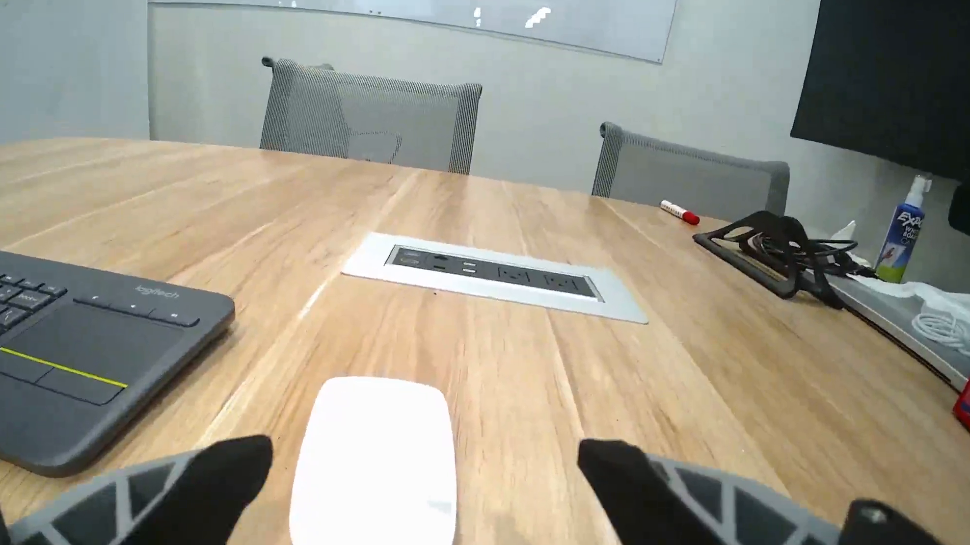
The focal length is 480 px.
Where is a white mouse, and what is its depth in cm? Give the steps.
Pixel: (375, 470)
Endpoints: (294, 477), (455, 487)
Size in the image = sqrt((455 - 294)^2 + (487 - 477)^2) = 161 px
Physical size ≈ 6.1 cm
Depth = focal length * physical size / size in the image = 480 * 6.1 / 161 = 18.2 cm
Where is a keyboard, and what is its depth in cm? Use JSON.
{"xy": [26, 355], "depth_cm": 19.7}
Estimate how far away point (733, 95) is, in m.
1.62
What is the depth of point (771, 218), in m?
0.56
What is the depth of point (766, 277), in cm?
51.5
